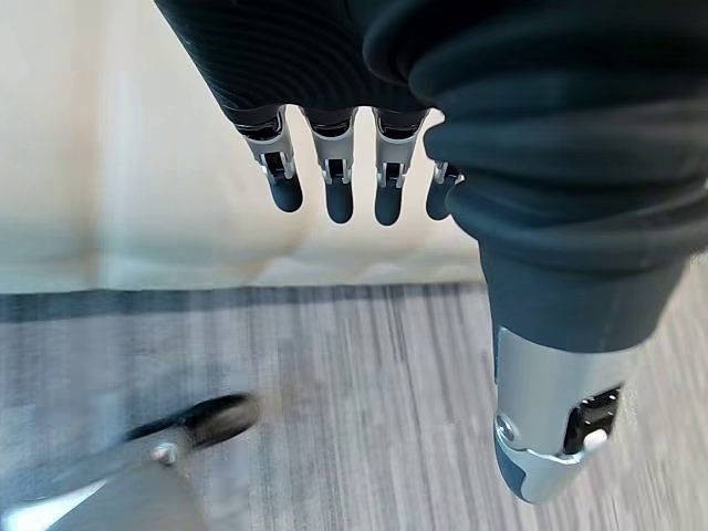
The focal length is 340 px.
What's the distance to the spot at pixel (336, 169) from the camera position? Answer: 165 millimetres
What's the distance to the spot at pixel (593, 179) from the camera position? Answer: 47 millimetres
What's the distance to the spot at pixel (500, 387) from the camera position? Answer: 81 millimetres
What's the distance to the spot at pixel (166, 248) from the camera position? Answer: 334 millimetres
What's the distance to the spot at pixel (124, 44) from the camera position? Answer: 250 millimetres
